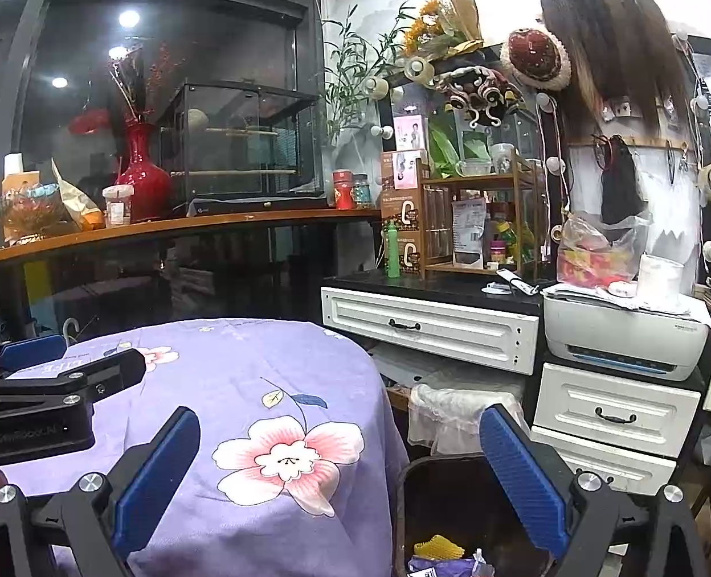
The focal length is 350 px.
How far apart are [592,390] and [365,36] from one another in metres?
1.641

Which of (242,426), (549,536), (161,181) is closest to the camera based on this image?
(549,536)

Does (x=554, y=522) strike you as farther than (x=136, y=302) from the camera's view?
No

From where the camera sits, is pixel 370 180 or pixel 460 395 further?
pixel 370 180

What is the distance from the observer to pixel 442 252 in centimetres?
124.0

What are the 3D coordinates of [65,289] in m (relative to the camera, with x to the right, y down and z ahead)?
(-1.498, -0.021, 1.356)

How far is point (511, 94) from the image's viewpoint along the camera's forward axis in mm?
947

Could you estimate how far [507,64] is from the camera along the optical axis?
0.876m

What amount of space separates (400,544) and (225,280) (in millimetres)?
1883

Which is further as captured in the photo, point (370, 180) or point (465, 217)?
point (370, 180)

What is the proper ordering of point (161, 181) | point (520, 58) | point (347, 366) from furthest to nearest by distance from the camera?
point (161, 181)
point (520, 58)
point (347, 366)

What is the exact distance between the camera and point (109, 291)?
1.610 meters

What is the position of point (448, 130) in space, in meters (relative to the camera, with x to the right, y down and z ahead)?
(0.331, -0.562, 1.126)

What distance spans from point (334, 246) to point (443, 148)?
2.990 ft

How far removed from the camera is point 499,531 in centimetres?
47.7

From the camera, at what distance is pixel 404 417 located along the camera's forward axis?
3.615ft

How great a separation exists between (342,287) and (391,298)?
0.232 metres

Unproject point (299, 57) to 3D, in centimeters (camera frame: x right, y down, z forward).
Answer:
(-30.5, -134.7, 169.0)

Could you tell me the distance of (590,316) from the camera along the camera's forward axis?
61.5 cm

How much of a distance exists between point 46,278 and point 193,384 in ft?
4.594

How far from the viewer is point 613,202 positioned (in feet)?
2.697

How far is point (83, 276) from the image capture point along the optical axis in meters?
1.500

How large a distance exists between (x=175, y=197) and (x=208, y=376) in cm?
88.6
